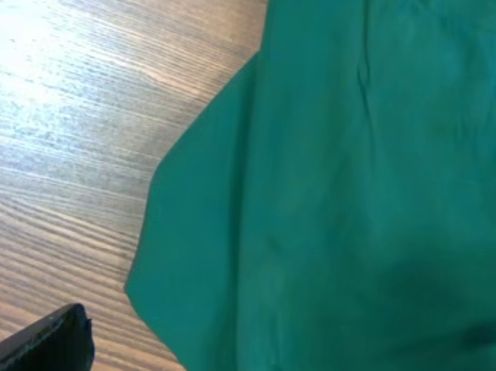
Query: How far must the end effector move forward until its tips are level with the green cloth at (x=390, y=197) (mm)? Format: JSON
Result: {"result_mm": 284}
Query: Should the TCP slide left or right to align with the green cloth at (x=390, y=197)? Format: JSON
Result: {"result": "right"}
